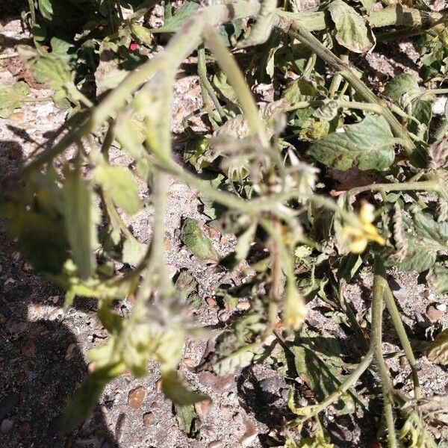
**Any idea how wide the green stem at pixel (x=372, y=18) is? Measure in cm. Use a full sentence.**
The green stem at pixel (x=372, y=18) measures 1.0 centimetres across.

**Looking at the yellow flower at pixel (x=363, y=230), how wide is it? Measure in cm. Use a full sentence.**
The real width of the yellow flower at pixel (x=363, y=230) is roughly 2.2 centimetres.

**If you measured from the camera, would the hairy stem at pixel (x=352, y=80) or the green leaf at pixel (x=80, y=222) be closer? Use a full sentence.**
Between the hairy stem at pixel (x=352, y=80) and the green leaf at pixel (x=80, y=222), the one closer to the camera is the green leaf.

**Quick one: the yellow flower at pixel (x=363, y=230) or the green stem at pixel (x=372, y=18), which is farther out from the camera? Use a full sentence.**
Of the green stem at pixel (x=372, y=18) and the yellow flower at pixel (x=363, y=230), the more distant from the viewpoint is the green stem.

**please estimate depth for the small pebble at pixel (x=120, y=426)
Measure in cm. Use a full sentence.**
The distance between the lens and the small pebble at pixel (x=120, y=426) is 53.6 centimetres.

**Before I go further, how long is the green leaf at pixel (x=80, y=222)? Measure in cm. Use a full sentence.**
A ruler laid along the green leaf at pixel (x=80, y=222) would read about 4.2 centimetres.

